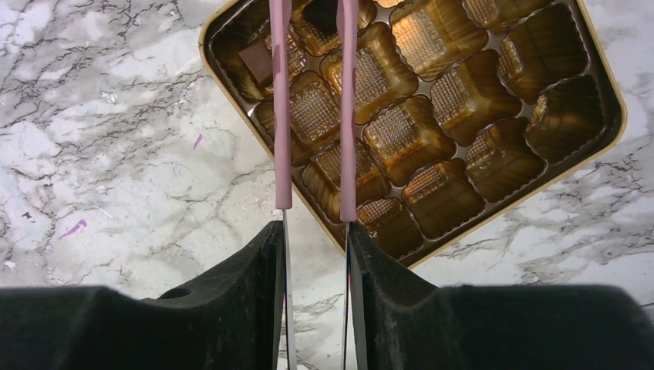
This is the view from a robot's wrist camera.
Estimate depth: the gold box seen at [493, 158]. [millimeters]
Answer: Estimated at 238 mm.
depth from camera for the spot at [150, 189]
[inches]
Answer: Its depth is about 9.7 in.
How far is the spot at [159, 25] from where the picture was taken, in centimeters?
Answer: Its depth is about 21.8 cm.
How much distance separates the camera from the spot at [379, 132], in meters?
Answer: I'd estimate 0.232 m.
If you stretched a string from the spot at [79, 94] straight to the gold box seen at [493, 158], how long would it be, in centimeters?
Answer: 29.3 cm
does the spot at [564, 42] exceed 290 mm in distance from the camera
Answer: Nope.
